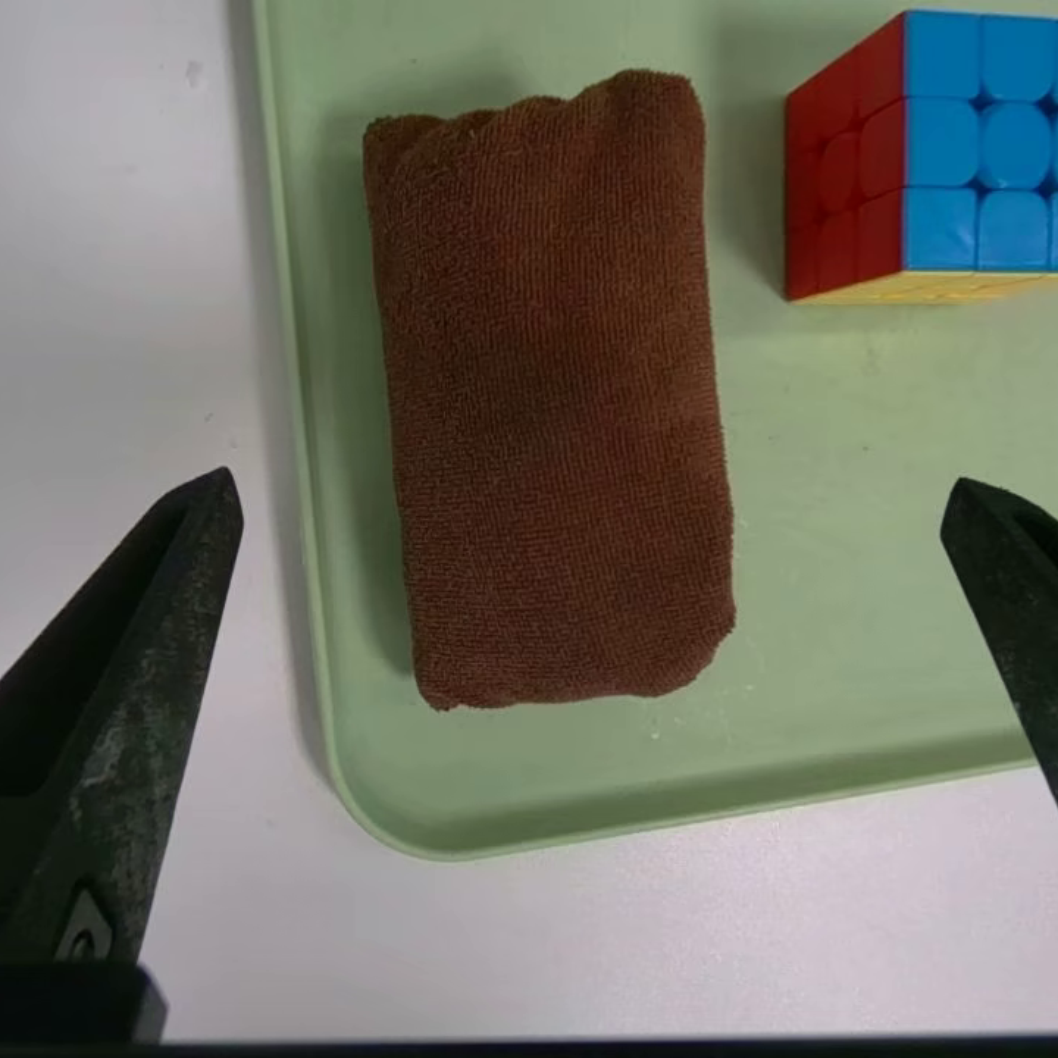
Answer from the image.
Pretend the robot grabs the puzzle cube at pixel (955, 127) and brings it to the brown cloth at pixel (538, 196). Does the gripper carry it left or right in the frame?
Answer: Left.
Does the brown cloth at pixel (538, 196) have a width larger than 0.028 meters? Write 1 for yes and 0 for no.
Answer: 1
